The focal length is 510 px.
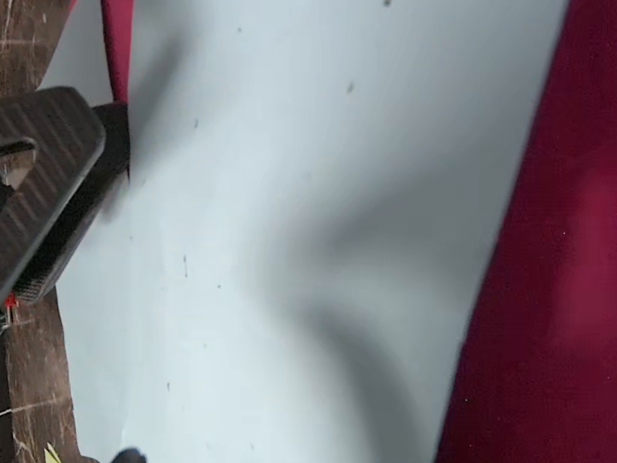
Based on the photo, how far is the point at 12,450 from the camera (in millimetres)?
617

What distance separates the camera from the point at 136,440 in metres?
0.208

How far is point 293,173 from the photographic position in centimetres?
10.3

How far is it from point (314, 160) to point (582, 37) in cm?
4.8

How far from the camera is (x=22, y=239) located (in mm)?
109

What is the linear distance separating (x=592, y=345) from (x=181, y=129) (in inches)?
4.23

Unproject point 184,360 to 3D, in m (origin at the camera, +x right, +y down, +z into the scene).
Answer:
(-0.039, 0.036, 0.156)

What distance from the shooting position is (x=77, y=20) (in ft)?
0.738

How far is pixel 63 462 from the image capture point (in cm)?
36.3

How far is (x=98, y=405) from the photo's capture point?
25.3 cm

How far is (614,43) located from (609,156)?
13mm

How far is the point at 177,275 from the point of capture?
15.2cm

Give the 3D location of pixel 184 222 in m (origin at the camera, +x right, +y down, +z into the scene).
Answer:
(-0.036, -0.003, 0.143)

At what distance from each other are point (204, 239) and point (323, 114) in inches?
2.21

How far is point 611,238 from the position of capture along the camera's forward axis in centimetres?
6.6

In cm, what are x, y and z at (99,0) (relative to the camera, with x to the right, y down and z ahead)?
(-8.9, -9.1, 19.8)
